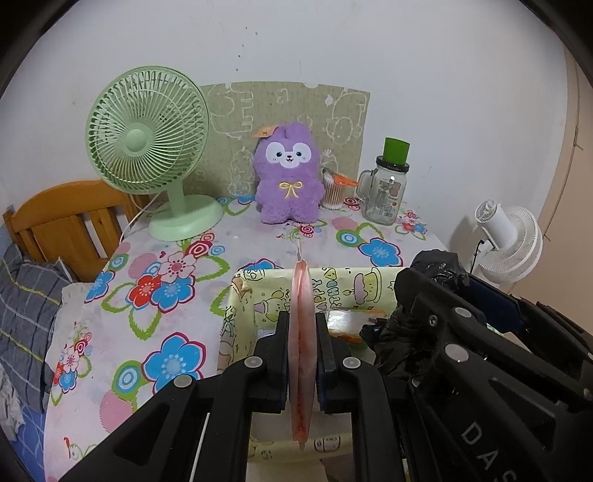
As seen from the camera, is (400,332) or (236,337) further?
(236,337)

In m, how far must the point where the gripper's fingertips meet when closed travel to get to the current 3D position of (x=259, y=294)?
0.093

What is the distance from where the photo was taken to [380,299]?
0.235 metres

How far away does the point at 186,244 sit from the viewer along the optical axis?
387 mm

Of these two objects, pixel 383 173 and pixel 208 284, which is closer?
pixel 208 284

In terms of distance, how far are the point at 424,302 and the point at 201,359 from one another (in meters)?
0.238

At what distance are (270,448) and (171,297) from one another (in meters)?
0.263

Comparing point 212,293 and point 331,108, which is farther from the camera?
point 331,108

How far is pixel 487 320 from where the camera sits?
0.289ft

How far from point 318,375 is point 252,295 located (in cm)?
14.8

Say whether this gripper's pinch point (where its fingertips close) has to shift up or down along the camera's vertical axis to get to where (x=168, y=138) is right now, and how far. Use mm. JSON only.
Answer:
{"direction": "up", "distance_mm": 205}

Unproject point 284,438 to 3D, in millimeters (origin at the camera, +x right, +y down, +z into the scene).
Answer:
(-13, 167, 165)

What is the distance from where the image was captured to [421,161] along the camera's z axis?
20.70 inches

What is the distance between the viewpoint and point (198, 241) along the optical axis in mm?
395

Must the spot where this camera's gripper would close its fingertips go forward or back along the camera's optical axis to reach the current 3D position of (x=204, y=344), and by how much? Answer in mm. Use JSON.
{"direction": "forward", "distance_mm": 112}

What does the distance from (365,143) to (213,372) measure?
556mm

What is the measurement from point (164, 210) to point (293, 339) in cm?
47.5

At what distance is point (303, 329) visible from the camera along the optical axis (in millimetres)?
86

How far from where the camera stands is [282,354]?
8.2 centimetres

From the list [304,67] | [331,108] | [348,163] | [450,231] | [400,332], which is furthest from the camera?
[450,231]

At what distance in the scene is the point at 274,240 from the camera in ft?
1.341

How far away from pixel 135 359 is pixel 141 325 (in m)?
0.052

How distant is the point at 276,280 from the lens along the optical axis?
207mm

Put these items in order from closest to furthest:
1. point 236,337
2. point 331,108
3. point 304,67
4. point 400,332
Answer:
point 400,332 < point 236,337 < point 304,67 < point 331,108

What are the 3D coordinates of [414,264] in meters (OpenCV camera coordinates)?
(0.061, 0.003, 0.110)

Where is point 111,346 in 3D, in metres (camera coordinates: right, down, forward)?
(-0.251, 0.117, 0.212)

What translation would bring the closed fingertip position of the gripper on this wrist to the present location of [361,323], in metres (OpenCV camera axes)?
(0.055, 0.022, 0.059)
